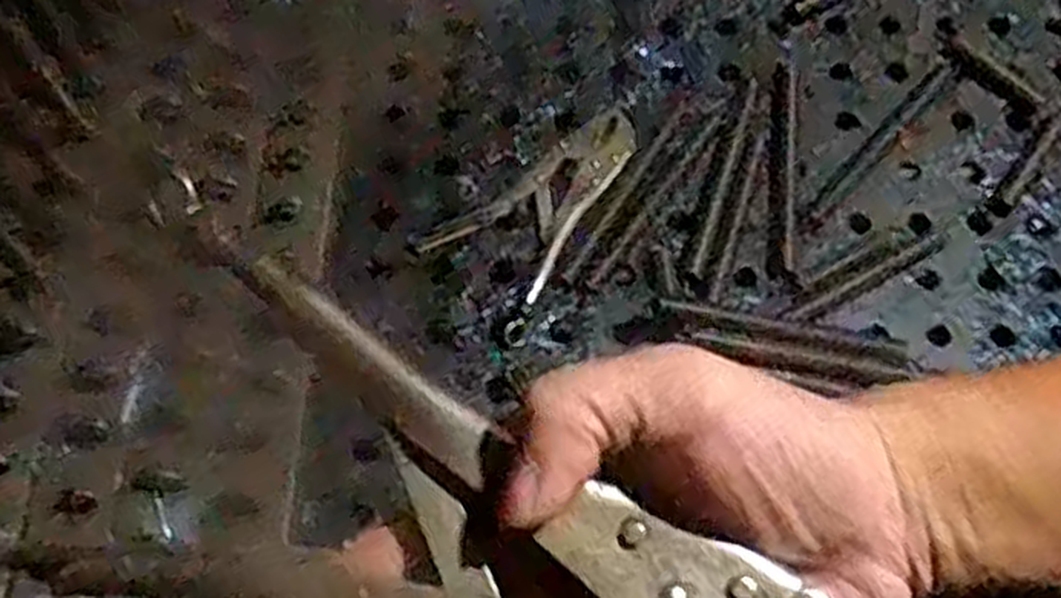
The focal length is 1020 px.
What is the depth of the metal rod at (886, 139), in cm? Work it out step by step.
Edge pixels: (953, 66), (808, 217)
Physical size across the view ≈ 18.6 cm
Size in pixels = √((953 - 808)² + (217 - 66)²) = 209 px
Depth = focal length · physical size / size in pixels = 1020 · 18.6 / 209 = 90.8 cm
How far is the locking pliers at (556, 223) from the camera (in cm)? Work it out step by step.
Edge pixels: (416, 251), (621, 106)
Physical size across the view ≈ 21.1 cm
Size in pixels = √((621 - 416)² + (251 - 106)²) = 251 px
Depth = focal length · physical size / size in pixels = 1020 · 21.1 / 251 = 85.7 cm
